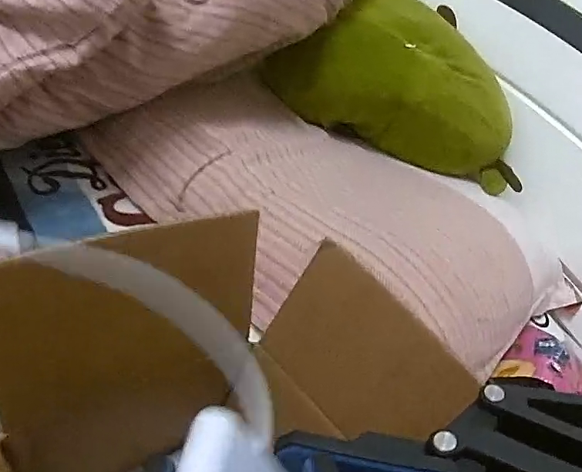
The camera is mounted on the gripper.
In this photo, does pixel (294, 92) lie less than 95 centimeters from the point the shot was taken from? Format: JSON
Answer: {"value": true}
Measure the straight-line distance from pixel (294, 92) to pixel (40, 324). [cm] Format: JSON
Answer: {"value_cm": 49.8}
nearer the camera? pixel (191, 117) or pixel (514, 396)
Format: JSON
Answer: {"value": "pixel (514, 396)"}
